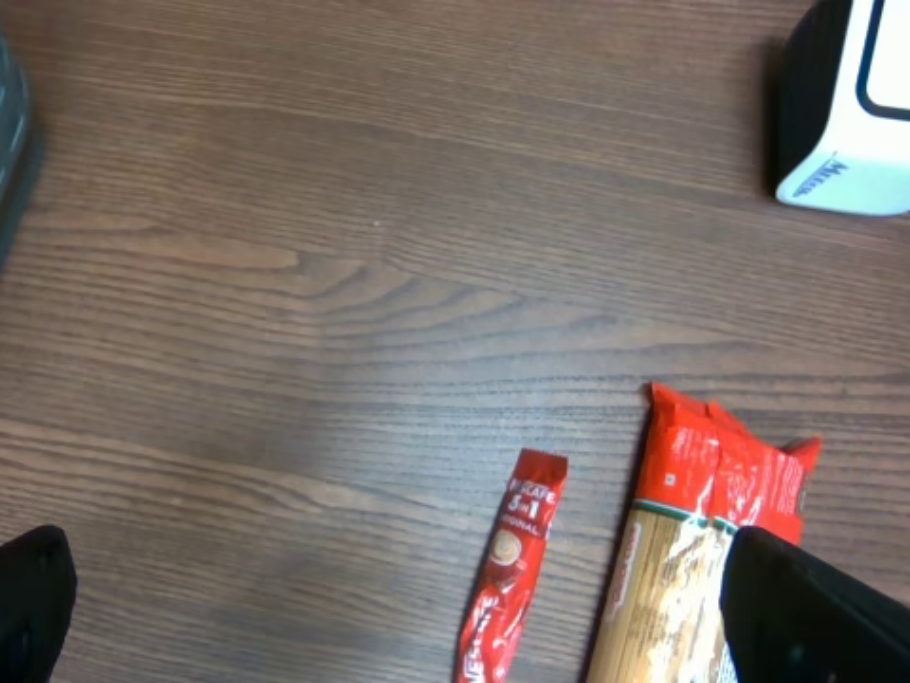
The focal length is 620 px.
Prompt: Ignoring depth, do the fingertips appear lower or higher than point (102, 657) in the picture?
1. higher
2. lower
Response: 1

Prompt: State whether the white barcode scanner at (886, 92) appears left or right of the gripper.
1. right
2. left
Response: 1

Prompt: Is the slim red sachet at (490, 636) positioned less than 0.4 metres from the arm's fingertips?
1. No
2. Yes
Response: 2

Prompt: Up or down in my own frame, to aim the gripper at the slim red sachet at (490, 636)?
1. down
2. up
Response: 1

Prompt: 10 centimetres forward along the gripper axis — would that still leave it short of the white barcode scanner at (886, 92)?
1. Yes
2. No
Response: 1

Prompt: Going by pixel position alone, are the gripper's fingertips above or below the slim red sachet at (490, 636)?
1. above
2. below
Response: 1

